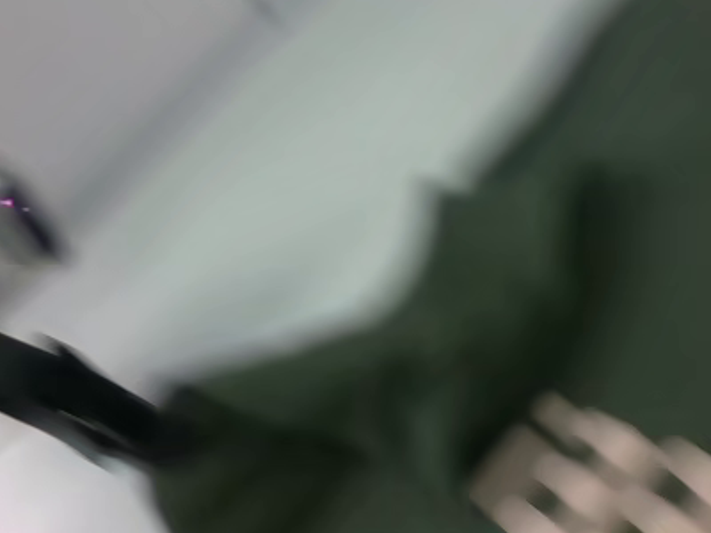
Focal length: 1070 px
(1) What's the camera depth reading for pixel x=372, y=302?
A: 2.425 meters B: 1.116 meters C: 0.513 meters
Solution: C
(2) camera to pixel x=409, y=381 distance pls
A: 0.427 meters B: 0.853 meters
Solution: A
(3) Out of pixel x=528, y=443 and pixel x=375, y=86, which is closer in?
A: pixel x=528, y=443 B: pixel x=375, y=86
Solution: A
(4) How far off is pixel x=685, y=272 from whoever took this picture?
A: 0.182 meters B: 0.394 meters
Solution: B
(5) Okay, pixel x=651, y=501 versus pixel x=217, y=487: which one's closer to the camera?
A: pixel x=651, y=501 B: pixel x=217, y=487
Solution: A
